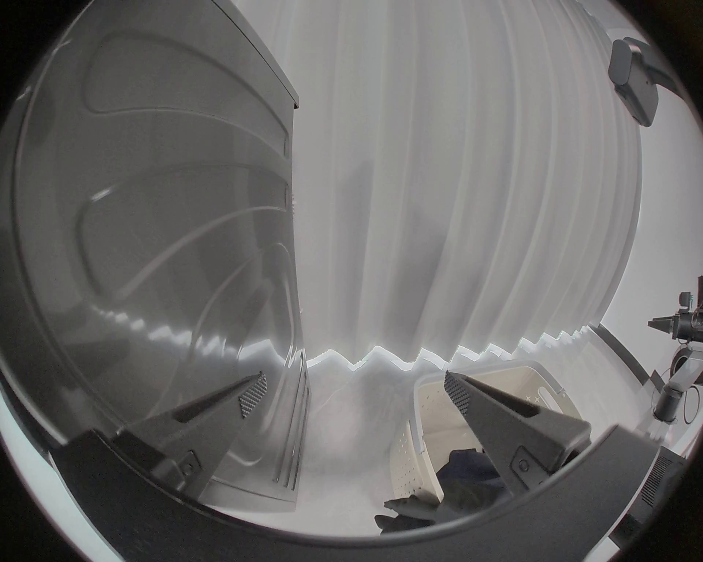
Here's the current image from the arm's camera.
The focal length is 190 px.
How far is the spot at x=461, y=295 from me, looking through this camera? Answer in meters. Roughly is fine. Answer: 0.63 m, roughly.
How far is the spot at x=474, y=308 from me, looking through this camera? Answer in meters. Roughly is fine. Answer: 0.61 m, roughly.
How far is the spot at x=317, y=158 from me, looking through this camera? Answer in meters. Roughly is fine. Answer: 0.45 m, roughly.
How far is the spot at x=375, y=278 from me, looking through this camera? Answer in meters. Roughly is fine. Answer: 0.60 m, roughly.
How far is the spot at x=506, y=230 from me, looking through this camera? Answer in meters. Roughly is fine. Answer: 0.57 m, roughly.
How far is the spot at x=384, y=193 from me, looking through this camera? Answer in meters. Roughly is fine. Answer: 0.48 m, roughly.
